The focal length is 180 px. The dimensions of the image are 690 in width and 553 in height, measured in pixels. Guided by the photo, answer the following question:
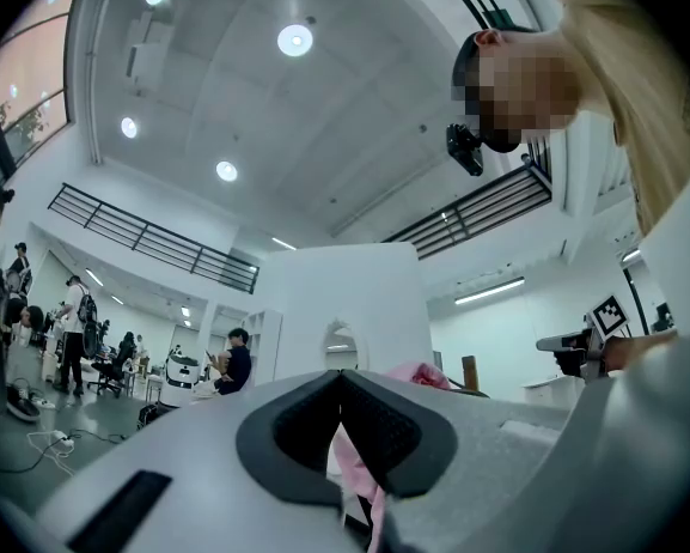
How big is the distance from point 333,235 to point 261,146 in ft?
14.18

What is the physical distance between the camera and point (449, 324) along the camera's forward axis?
3.53 meters

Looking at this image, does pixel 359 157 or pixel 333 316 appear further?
pixel 359 157

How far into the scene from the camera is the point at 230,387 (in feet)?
5.66

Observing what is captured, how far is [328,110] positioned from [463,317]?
5803 millimetres

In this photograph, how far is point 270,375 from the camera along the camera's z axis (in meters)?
2.13

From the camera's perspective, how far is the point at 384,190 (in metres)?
5.71

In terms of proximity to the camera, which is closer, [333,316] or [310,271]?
[333,316]

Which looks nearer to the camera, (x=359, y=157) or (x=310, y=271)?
(x=310, y=271)

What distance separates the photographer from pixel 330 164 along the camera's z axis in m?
4.94

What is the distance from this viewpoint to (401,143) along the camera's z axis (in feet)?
14.00

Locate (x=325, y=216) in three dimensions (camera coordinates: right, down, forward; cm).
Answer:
(-74.1, -235.8, 680.7)

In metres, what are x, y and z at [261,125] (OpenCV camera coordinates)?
(-2.184, -3.989, 3.660)

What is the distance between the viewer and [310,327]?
193.0 cm

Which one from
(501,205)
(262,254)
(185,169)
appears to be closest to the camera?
(501,205)

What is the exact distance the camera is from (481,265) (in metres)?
2.47

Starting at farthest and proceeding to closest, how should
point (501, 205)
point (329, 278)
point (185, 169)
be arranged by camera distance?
1. point (185, 169)
2. point (501, 205)
3. point (329, 278)

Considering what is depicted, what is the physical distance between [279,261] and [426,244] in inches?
115.64

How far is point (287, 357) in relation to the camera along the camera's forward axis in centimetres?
208.5

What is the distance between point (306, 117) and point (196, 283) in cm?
501.5

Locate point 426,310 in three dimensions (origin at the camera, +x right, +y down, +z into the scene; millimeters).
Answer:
(533, 224, 1119)

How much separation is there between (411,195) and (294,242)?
180.48 inches

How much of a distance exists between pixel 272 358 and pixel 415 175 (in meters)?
6.03
